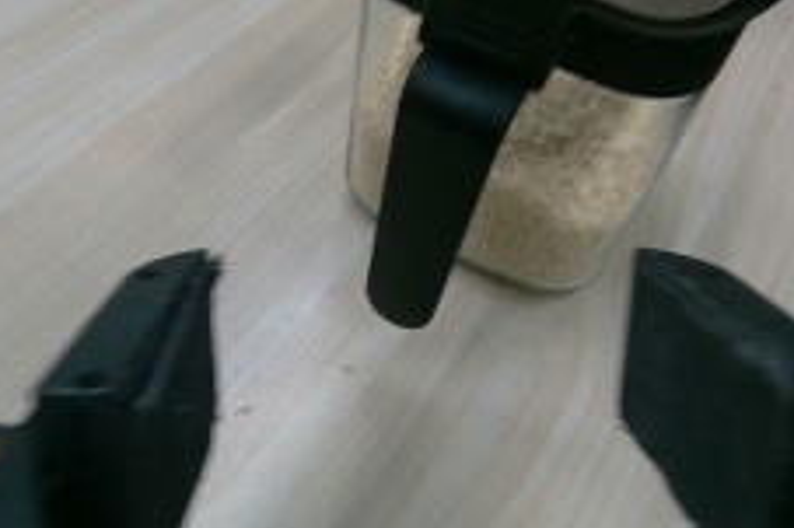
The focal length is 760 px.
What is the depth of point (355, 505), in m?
0.155
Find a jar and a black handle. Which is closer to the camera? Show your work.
Jar: at (592, 134), depth ≈ 15.1 cm
Black handle: at (459, 99), depth ≈ 12.5 cm
Comparison: 12.5 < 15.1
Closer: black handle
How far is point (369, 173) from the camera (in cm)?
18.8
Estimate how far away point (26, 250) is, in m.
0.186
